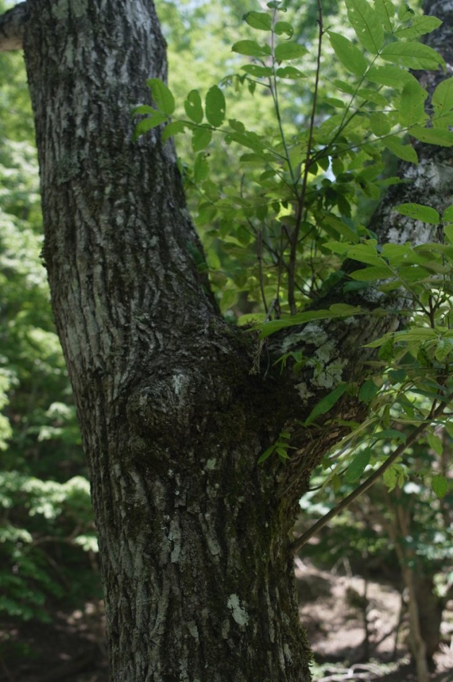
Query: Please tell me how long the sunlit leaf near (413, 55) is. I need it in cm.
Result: 8.0 centimeters
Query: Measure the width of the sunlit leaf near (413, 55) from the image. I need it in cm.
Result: 3.4 centimeters
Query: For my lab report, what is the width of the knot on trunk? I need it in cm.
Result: 12.4 centimeters
